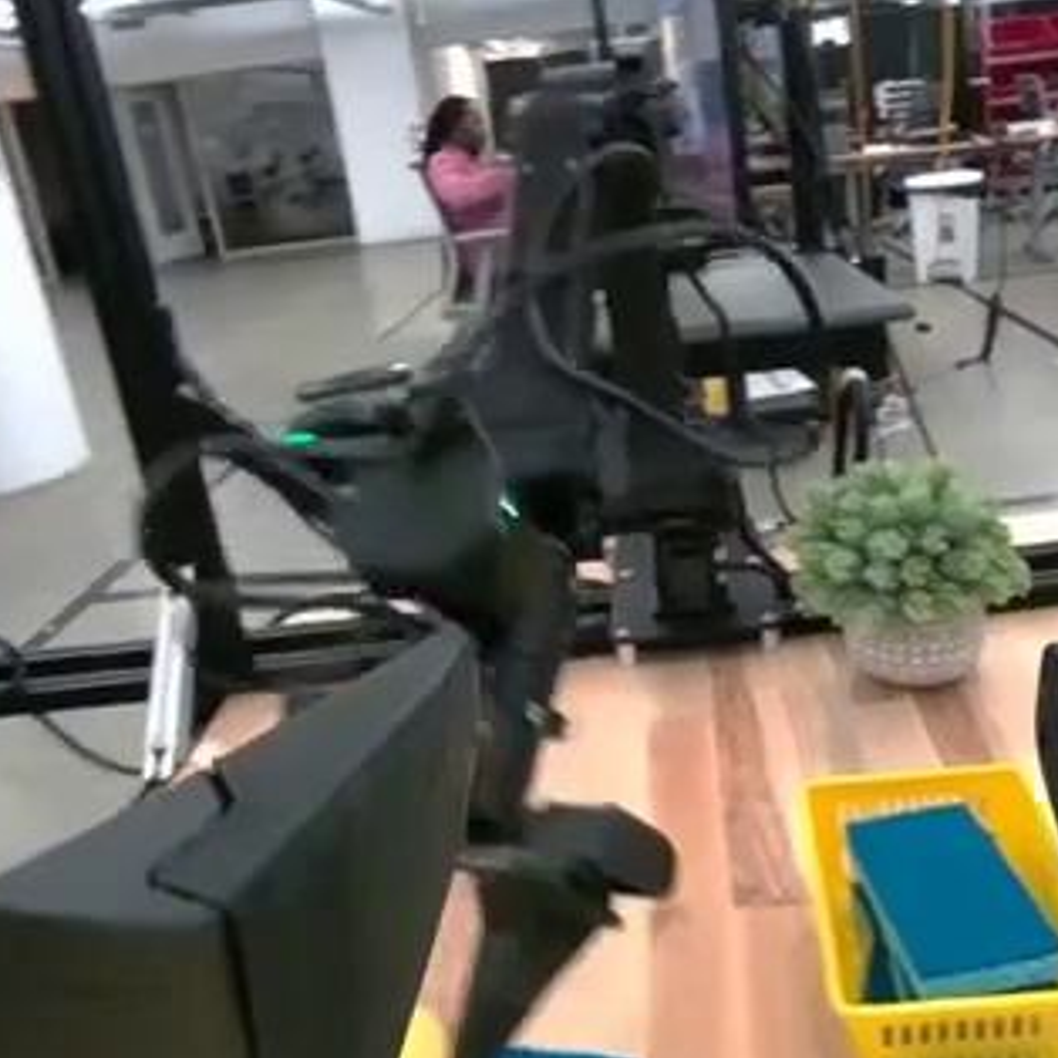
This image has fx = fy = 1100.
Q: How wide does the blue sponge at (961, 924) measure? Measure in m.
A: Maybe 0.068m.
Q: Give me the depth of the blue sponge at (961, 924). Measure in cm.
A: Approximately 46.0cm.
